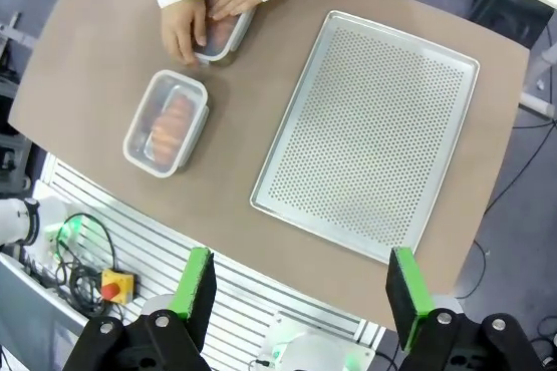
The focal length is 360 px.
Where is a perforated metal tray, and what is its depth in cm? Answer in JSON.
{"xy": [357, 159], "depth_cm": 64.1}
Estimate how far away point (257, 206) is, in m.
0.66
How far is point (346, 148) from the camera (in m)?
0.65
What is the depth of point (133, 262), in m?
0.84
